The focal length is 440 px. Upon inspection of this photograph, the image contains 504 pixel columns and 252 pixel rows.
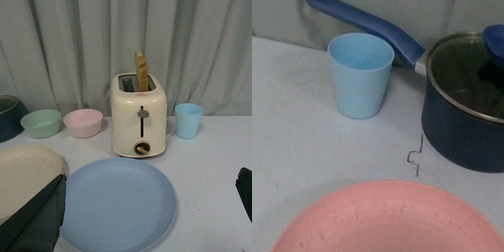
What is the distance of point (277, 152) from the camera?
50.9 cm

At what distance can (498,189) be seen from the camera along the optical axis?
49.3cm

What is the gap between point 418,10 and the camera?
0.557 metres

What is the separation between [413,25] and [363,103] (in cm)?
12.4

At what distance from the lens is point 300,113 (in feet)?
1.835

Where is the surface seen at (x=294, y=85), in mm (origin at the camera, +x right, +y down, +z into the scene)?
(-107, -52, 597)

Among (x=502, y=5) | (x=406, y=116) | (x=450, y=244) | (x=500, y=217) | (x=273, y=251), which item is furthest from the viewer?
(x=406, y=116)

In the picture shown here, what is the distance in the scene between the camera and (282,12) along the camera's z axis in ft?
2.002

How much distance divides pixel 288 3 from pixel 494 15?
0.860 ft

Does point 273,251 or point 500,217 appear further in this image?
point 500,217

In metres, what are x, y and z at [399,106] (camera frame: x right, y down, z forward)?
(0.029, -0.025, 0.584)

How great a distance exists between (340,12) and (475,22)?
0.545ft

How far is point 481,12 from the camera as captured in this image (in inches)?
21.16

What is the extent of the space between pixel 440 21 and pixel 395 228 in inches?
10.70

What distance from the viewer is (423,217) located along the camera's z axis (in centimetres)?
44.4

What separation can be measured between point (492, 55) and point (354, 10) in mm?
187

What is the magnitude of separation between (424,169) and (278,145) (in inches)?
6.65

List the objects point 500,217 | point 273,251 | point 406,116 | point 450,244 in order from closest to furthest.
point 273,251, point 450,244, point 500,217, point 406,116

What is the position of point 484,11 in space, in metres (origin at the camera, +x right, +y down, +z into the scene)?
(0.130, -0.139, 0.535)

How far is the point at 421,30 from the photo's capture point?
57.4 cm

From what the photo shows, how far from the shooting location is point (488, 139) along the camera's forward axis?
1.530 feet

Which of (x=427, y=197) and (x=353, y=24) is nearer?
(x=427, y=197)

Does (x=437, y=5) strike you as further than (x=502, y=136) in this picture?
Yes
